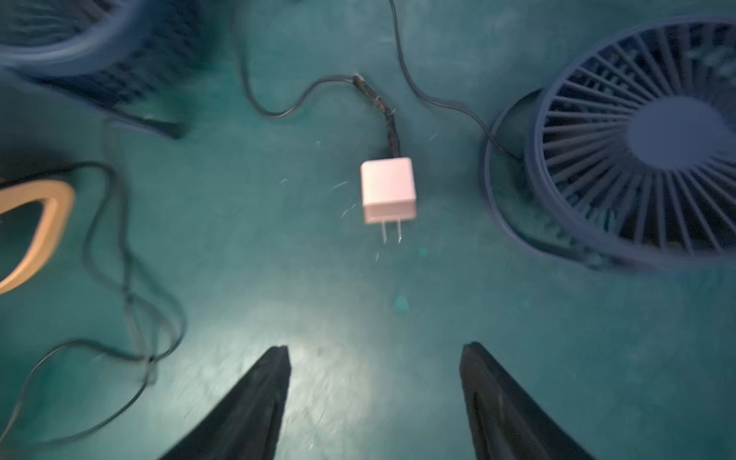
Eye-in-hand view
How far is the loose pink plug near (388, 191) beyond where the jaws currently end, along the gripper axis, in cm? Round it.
about 13 cm
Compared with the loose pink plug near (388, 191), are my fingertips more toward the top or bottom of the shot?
bottom
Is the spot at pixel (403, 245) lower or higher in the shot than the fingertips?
higher
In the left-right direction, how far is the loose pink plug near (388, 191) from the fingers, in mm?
right 10 mm
